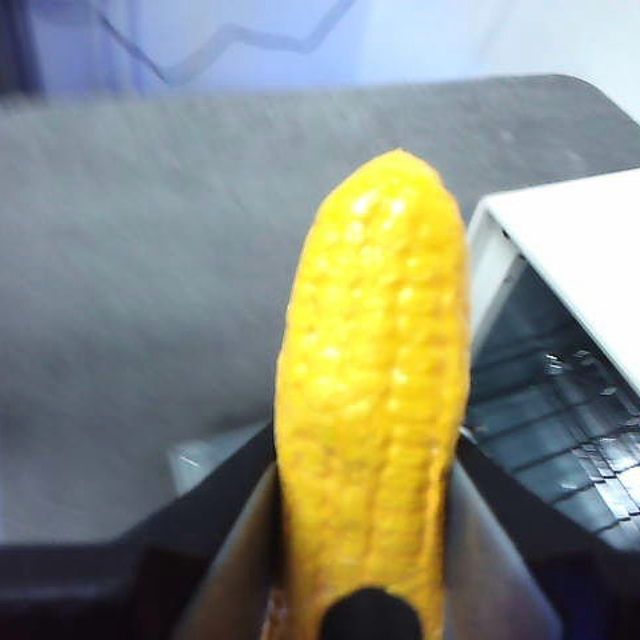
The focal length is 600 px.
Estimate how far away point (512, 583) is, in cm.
8.1
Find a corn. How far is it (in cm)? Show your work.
Position in the image: (372, 367)
Endpoints: (366, 585), (377, 157)
Size in pixels = √((377 − 366)² + (585 − 157)²) = 428 px
True size ≈ 7.1 cm
Depth = focal length × true size / size in pixels = 600 × 7.1 / 428 = 10.0 cm
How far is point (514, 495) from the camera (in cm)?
9.6
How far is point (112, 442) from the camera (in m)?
0.389
